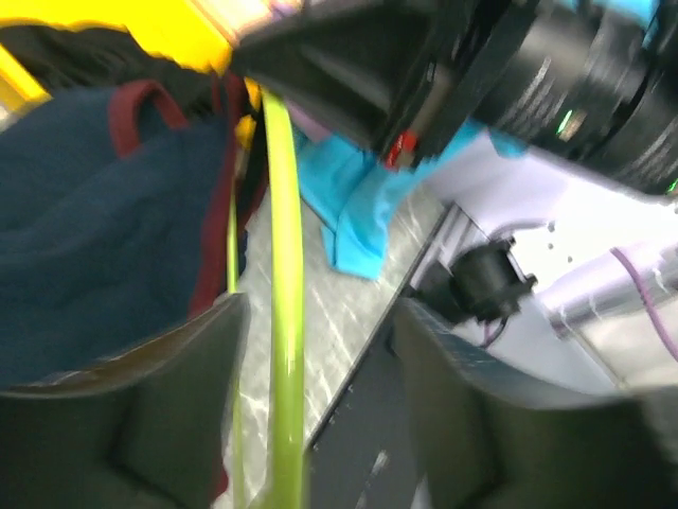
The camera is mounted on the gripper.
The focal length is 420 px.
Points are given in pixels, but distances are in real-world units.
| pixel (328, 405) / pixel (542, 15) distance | 35.4 centimetres |
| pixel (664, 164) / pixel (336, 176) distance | 38.8 centimetres |
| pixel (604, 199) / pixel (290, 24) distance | 65.7 centimetres |
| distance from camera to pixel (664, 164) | 16.6 centimetres |
